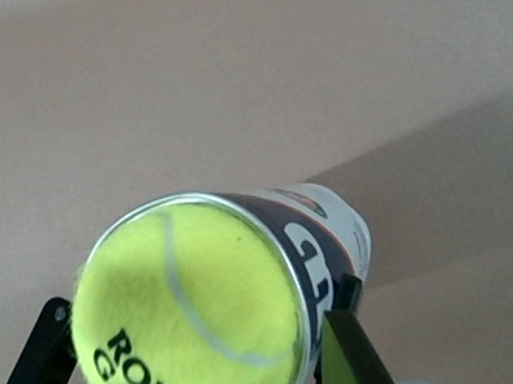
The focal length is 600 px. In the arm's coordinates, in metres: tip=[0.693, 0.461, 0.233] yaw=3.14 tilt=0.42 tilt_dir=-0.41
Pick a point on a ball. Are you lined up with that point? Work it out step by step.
Ball: at (187, 330)
Where the gripper would land: (145, 322)
Offset right in the image ≈ 0.013 m
Offset up in the image ≈ 0.000 m
Image right, in the arm's axes = (cos(yaw), sin(yaw)) = (cos(3.14), sin(3.14)) = (-1.000, 0.002)
Image up, in the arm's axes = (-sin(yaw), cos(yaw)) = (-0.002, -1.000)
Move = offset right × image right + offset up × image up = 0.013 × (-1.000, 0.002) + 0.000 × (-0.002, -1.000) = (-0.013, 0.000) m
New position = tip + move = (0.693, 0.461) + (-0.013, 0.000) = (0.680, 0.461) m
Length of the move = √((-0.013)² + 0.000²) = 0.013 m
Lined up (within 0.02 m)? 0.013 < 0.02, so yes
